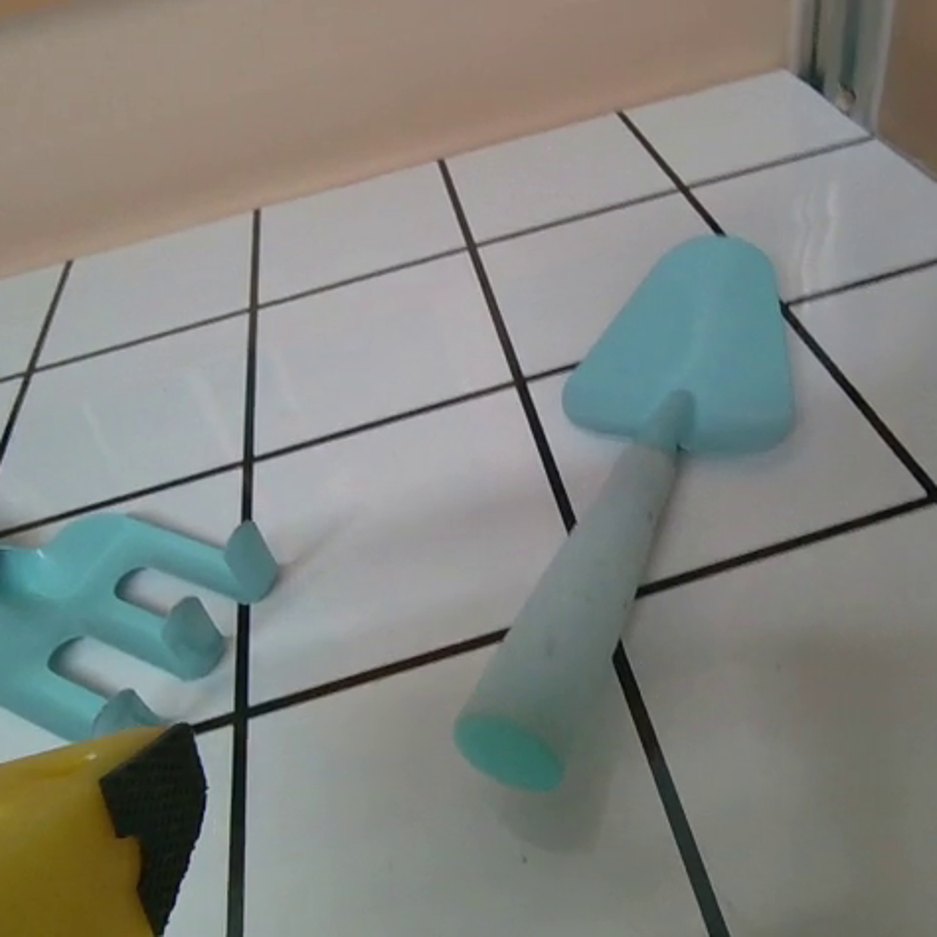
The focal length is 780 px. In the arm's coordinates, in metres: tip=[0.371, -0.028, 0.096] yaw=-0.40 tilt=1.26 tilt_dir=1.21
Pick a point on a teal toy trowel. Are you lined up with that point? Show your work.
Teal toy trowel: at (659, 451)
Spot straight below the gripper: below the picture
Gap right in the picture: about 0.017 m
Gap up in the picture: about 0.129 m
Picture right, in the arm's axes = (cos(yaw), sin(yaw)) = (cos(-0.40), sin(-0.40)) = (0.921, -0.389)
Picture up, in the arm's axes = (-sin(yaw), cos(yaw)) = (0.389, 0.921)
Move = gap right * picture right + gap up * picture up = 0.017 * (0.921, -0.389) + 0.129 * (0.389, 0.921) = (0.066, 0.112) m
Target = tip + move = (0.371, -0.028) + (0.066, 0.112) = (0.437, 0.084) m
Length of the move = sqrt(0.066^2 + 0.112^2) = 0.130 m
Lined up (within 0.02 m)? 0.130 >= 0.02, so no
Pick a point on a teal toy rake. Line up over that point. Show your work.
Teal toy rake: at (85, 609)
Spot straight below the gripper: below the picture
Gap right in the picture: about -0.157 m
Gap up in the picture: about 0.096 m
Picture right, in the arm's axes = (cos(yaw), sin(yaw)) = (cos(-0.40), sin(-0.40)) = (0.921, -0.389)
Picture up, in the arm's axes = (-sin(yaw), cos(yaw)) = (0.389, 0.921)
Move = gap right * picture right + gap up * picture up = -0.157 * (0.921, -0.389) + 0.096 * (0.389, 0.921) = (-0.107, 0.149) m
Target = tip + move = (0.371, -0.028) + (-0.107, 0.149) = (0.264, 0.121) m
Length of the move = sqrt((-0.107)^2 + 0.149^2) = 0.183 m
Already lined up (within 0.02 m)? 0.183 >= 0.02, so no
